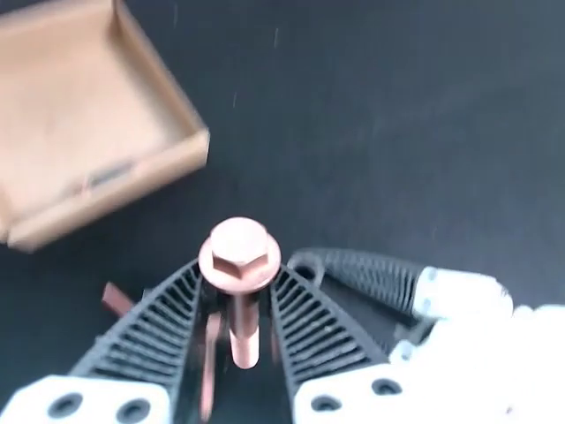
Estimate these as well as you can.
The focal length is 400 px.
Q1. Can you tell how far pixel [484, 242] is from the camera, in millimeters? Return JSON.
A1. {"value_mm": 366}

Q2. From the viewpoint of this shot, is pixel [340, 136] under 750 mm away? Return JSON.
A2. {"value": true}

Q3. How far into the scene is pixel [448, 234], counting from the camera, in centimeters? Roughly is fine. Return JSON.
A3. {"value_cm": 36}

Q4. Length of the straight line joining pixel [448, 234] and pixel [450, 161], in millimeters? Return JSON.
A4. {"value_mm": 73}

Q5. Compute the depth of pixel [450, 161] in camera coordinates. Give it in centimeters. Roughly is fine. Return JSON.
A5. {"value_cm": 38}

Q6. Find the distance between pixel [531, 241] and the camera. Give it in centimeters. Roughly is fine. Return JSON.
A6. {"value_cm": 38}

